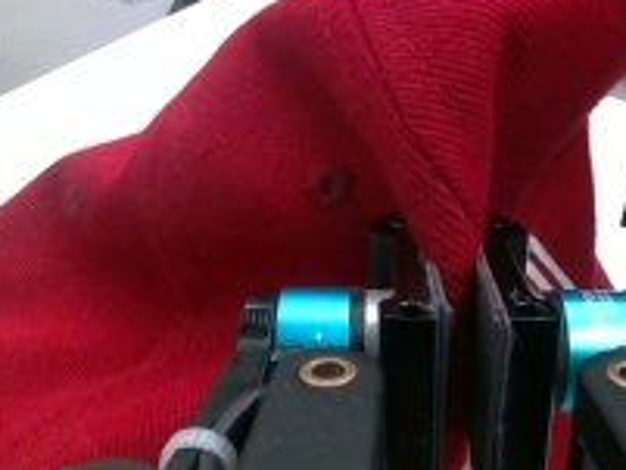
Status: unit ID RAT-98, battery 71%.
Q1. Estimate the camera's range to the spot at pixel <172, 178>.
A1. About 11.0 cm.

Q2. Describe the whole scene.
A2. Red ribbed fabric with a small stitched eyelet fills most of the view, and a fold of it sits between two black gripper jaws. The gripper has shiny blue cylindrical parts and dark pieces with brass-coloured rings. Behind the fabric is a bright white surface, with a grey area in the upper left corner.

Q3. Along the viewing direction, how far away is the spot at pixel <509, 465>?
A3. About 8.2 cm.

Q4. Guess how far the spot at pixel <546, 94> is from the lens.
A4. About 9.7 cm.

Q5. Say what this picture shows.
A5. A robot gripper with two black jaws is pinching a fold of red fabric that looks like part of a cap.

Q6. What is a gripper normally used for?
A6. It is used to grasp and hold objects so they can be moved.

Q7. Find the distance between the cap at pixel <182, 247> and the camera.
A7. About 11.4 cm.

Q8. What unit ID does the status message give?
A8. The unit ID is RAT-98.

